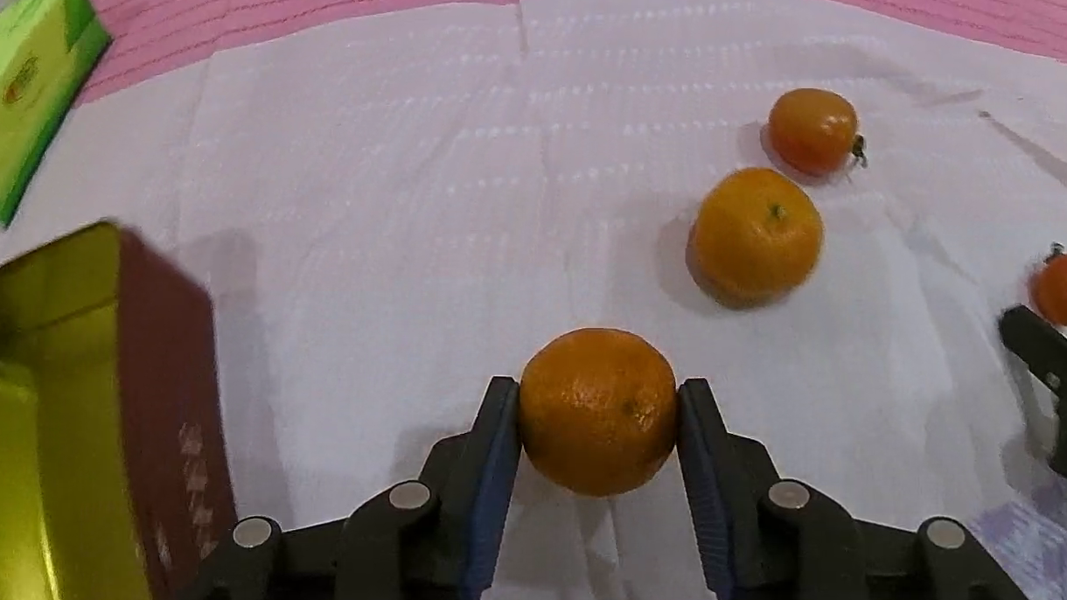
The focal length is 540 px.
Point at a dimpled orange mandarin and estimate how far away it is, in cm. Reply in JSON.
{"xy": [600, 410], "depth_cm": 10.7}
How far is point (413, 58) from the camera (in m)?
0.198
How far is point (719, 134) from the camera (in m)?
0.193
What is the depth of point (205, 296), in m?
0.148
